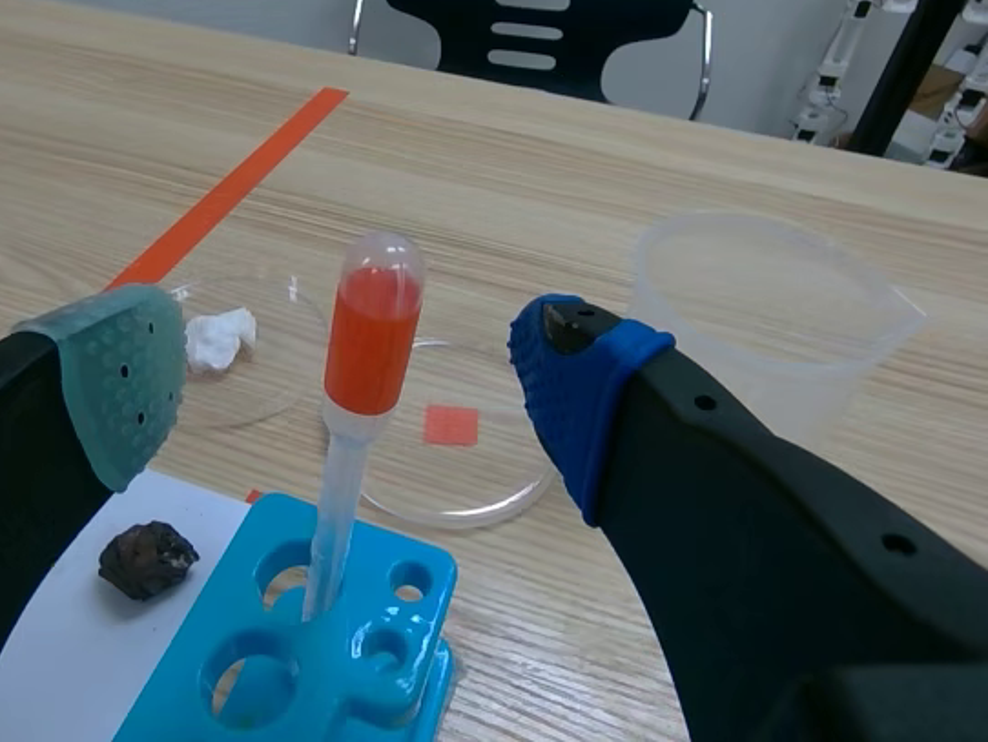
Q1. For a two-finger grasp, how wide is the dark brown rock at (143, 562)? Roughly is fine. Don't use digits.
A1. Two centimetres

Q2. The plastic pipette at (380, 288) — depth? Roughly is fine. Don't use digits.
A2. Ten centimetres

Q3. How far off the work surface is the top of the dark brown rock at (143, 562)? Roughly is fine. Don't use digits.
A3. Two centimetres

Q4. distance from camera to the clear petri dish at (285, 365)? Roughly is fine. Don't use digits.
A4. Thirty centimetres

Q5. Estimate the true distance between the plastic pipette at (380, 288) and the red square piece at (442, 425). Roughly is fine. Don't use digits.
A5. Nineteen centimetres

